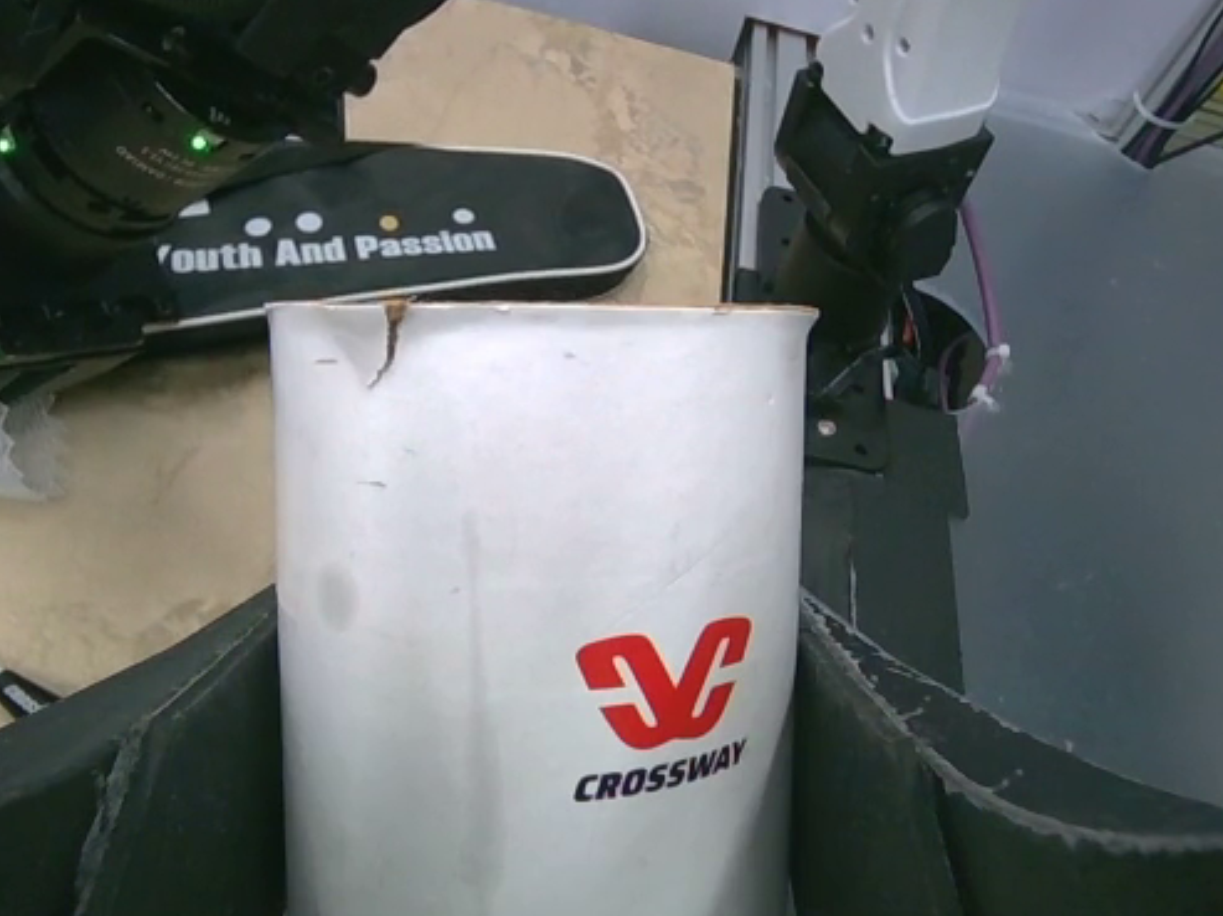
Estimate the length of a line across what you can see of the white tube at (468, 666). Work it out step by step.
True size ~ 5.6 cm
Edges: (281, 666), (792, 666)
Size in the image = 792 - 281 = 511 px
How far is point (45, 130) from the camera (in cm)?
25.2
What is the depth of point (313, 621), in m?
0.098
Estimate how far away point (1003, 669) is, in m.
0.429
